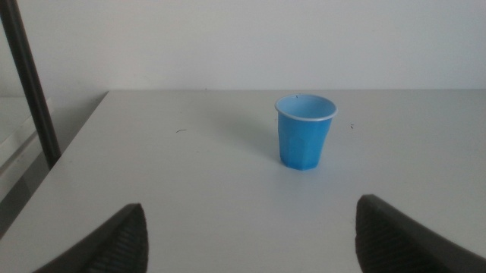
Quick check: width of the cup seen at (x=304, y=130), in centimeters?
~5.7 cm.
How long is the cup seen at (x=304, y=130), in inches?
~3.7 in.
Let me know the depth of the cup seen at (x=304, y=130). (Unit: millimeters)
~379 mm.
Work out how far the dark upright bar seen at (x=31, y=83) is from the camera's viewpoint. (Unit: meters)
~0.395 m.
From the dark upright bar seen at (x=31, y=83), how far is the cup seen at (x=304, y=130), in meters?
~0.316 m.
